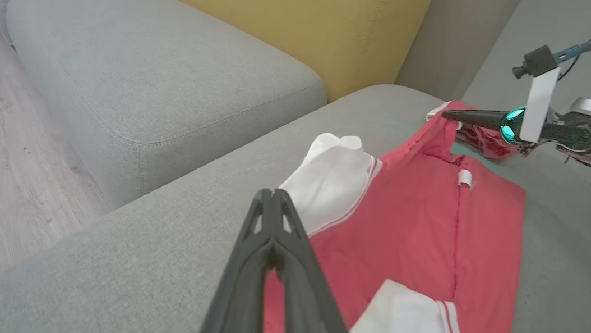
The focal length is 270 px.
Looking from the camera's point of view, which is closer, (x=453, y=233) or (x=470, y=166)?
(x=453, y=233)

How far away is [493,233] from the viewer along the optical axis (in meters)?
0.345

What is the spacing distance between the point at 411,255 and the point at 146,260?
27.4 cm

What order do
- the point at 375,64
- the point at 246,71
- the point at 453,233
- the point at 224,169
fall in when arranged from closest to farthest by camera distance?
1. the point at 453,233
2. the point at 224,169
3. the point at 246,71
4. the point at 375,64

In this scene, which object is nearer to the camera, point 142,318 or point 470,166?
point 142,318

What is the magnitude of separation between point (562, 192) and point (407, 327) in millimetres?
434

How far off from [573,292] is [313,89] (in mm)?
582

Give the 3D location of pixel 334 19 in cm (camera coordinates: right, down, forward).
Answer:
(9.7, -36.9, 70.8)

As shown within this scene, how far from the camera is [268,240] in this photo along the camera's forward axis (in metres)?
0.079

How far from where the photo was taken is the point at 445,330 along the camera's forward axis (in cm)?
23.6

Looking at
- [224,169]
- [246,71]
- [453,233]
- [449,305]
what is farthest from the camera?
[246,71]

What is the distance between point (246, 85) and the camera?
0.589 m

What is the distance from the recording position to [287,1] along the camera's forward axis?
774mm

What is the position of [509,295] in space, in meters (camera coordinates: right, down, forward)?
(0.215, 0.129, 0.281)

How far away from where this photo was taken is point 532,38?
0.896 meters

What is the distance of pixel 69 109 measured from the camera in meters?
0.535

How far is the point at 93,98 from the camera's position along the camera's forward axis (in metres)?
0.488

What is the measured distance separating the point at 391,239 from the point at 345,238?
0.178 ft

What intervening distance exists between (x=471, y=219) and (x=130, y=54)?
70.3 cm

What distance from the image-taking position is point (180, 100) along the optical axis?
50.2cm

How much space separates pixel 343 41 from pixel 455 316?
655 millimetres

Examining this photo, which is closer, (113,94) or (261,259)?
(261,259)

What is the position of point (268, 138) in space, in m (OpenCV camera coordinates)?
(-0.046, -0.047, 0.455)
